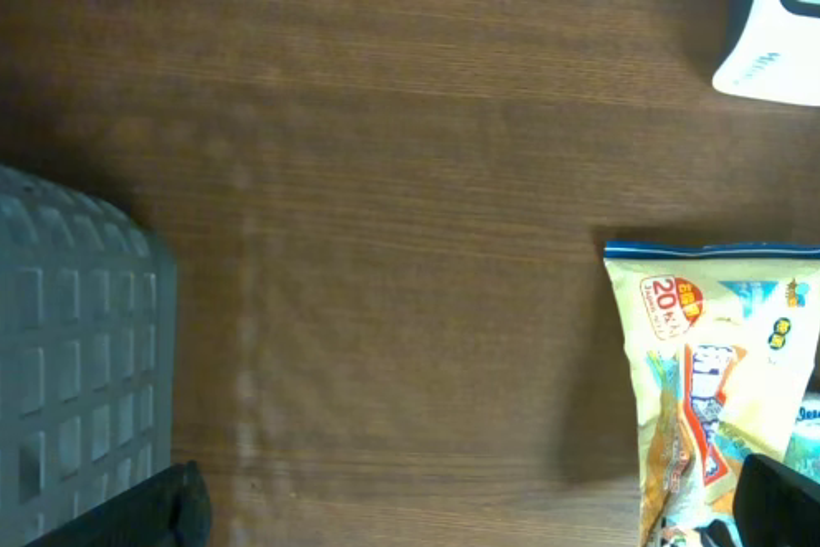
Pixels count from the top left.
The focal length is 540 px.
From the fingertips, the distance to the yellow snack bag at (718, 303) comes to 271 millimeters.
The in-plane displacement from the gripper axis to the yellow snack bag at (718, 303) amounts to 145 millimeters to the right and 72 millimeters down.
